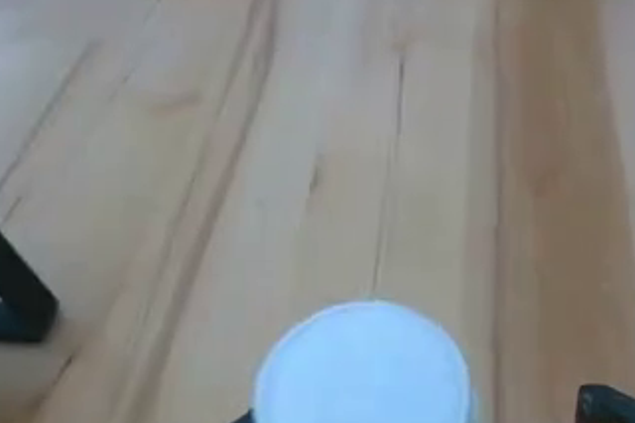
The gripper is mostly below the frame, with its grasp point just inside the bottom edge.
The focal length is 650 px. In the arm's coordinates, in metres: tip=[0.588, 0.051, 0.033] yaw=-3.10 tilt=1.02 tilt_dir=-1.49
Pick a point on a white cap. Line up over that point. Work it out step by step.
White cap: at (362, 418)
Spot straight below the gripper: (440, 416)
Gap right in the picture ≈ -0.011 m
Gap up in the picture ≈ -0.017 m
Picture right, in the arm's axes = (cos(yaw), sin(yaw)) = (cos(-3.10), sin(-3.10)) = (-0.999, -0.042)
Picture up, in the arm's axes = (-sin(yaw), cos(yaw)) = (0.042, -0.999)
Move = gap right × picture right + gap up × picture up = -0.011 × (-0.999, -0.042) + (-0.017) × (0.042, -0.999) = (0.010, 0.017) m
Target = tip + move = (0.588, 0.051) + (0.010, 0.017) = (0.598, 0.068) m
Length of the move = √(0.010² + 0.017²) = 0.01972 m
Lined up already (within 0.02 m)? 0.01972 < 0.02, so yes
